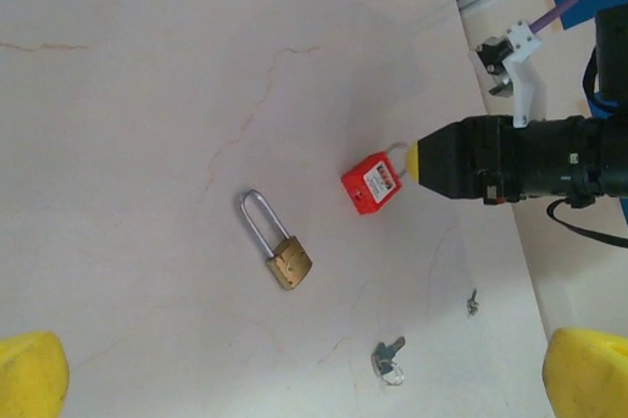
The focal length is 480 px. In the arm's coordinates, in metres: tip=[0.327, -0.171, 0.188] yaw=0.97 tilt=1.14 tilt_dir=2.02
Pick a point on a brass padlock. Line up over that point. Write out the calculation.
Brass padlock: pixel (287, 257)
Spot straight below the gripper: (7, 387)
Error right in the image ≈ 0.151 m
Error up in the image ≈ 0.086 m
Image right, in the arm's axes = (cos(yaw), sin(yaw)) = (cos(0.97), sin(0.97)) = (0.565, 0.825)
Image up, in the arm's axes = (-sin(yaw), cos(yaw)) = (-0.825, 0.565)
Move = error right · image right + error up · image up = 0.151 · (0.565, 0.825) + 0.086 · (-0.825, 0.565) = (0.014, 0.173) m
Target = tip + move = (0.327, -0.171) + (0.014, 0.173) = (0.341, 0.002) m
Distance to move = √(0.014² + 0.173²) = 0.174 m
Lined up before the move (within 0.02 m)? 0.174 ≥ 0.02, so no
